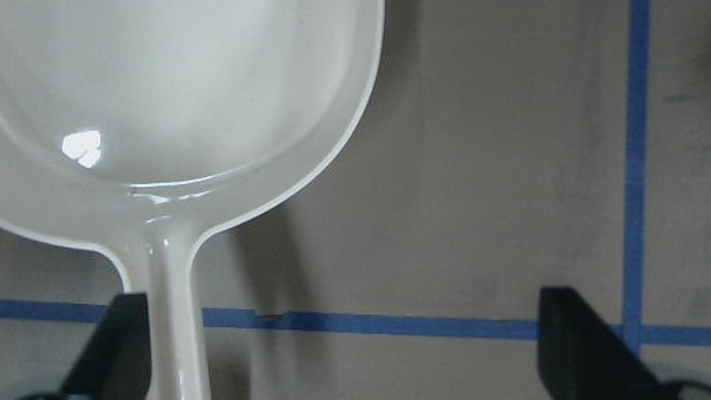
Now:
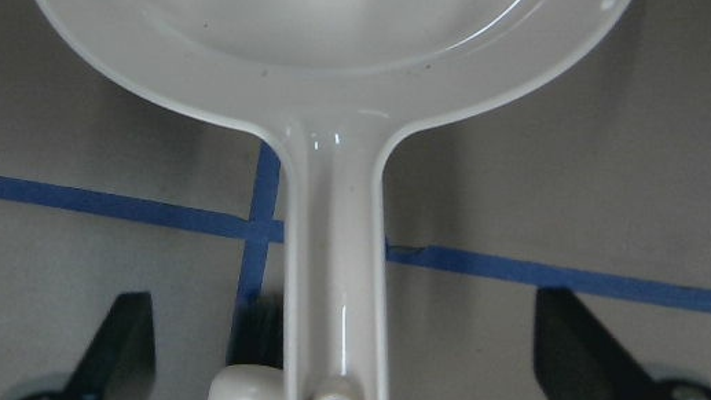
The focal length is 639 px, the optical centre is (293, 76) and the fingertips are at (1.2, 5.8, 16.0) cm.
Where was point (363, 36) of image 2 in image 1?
[210, 150]
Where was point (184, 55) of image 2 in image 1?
[66, 187]
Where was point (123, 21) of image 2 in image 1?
[12, 170]
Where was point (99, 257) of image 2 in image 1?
[29, 353]
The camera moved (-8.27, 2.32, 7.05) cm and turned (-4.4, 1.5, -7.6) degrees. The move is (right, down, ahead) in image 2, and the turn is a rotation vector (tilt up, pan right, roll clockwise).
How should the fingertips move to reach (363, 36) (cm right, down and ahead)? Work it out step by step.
In image 1: (210, 150)
Lens distortion: small
Without the rotation = (210, 150) rotated by (4.4, -1.5, 7.6) degrees = (188, 88)
Shift in x = 188 - 363 = -175 px
Pixels from centre = 188 - 293 = -105 px
Depth = (focal length * move right - pixels from centre * move ahead) / shift = (639 * (-8.27) - (-105) * 7.05) / (-175) = (-5284.53 - (-740.25)) / (-175) = -4544.28 / (-175) = 26.0 cm
Right of the camera = (x - centre x) * depth / focal length = (363 - 293) * 26.0 / 639 = 2.8 cm
Down from the camera = (y - centre y) * depth / focal length = (36 - 76) * 26.0 / 639 = -1.6 cm
Offset = (right, down, depth) - fingertips = (2.8, -1.6, 26.0) - (1.2, 5.8, 16.0) = (1.6, -7.4, 10.0) cm
Between the fingers? no
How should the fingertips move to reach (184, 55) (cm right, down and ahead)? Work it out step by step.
In image 1: (66, 187)
Lens distortion: small
Without the rotation = (66, 187) rotated by (4.4, -1.5, 7.6) degrees = (40, 106)
Shift in x = 40 - 184 = -144 px
Pixels from centre = 40 - 293 = -253 px
Depth = (focal length * move right - pixels from centre * move ahead) / shift = (639 * (-8.27) - (-253) * 7.05) / (-144) = (-5284.53 - (-1783.65)) / (-144) = -3500.88 / (-144) = 24.3 cm
Right of the camera = (x - centre x) * depth / focal length = (184 - 293) * 24.3 / 639 = -4.1 cm
Down from the camera = (y - centre y) * depth / focal length = (55 - 76) * 24.3 / 639 = -0.8 cm
Offset = (right, down, depth) - fingertips = (-4.1, -0.8, 24.3) - (1.2, 5.8, 16.0) = (-5.3, -6.6, 8.3) cm
Between the fingers? no
